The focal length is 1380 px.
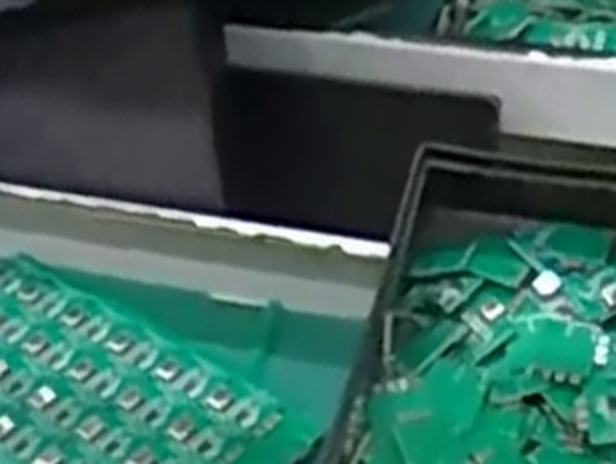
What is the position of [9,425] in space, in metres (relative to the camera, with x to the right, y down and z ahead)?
(-0.111, 0.071, 0.508)

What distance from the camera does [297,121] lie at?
70.0cm

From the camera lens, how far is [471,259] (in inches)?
19.90

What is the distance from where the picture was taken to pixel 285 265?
0.559 m

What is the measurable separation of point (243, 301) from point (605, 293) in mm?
160

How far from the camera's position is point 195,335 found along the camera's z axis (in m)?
0.554

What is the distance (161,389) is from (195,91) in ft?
0.738

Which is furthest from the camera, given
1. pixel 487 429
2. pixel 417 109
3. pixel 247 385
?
pixel 417 109

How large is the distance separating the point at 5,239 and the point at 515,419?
9.82 inches

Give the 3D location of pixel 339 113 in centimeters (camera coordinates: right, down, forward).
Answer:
(1.6, -5.9, 69.5)

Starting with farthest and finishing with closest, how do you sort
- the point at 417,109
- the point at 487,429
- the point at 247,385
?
1. the point at 417,109
2. the point at 247,385
3. the point at 487,429

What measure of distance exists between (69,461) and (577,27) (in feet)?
1.115

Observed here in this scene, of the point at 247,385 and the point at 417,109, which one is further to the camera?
the point at 417,109

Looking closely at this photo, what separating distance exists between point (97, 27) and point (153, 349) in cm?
20.5

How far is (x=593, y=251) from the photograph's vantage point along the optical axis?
50.5 cm

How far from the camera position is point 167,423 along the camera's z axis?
19.98 inches

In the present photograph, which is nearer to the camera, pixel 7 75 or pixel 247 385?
pixel 247 385

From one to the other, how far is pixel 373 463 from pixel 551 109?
0.848 feet

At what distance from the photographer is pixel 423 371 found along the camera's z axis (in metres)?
0.474

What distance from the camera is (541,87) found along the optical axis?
0.648 metres

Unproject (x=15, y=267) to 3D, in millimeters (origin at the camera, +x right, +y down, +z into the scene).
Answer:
(-125, 15, 589)

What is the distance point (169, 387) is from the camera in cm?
52.3
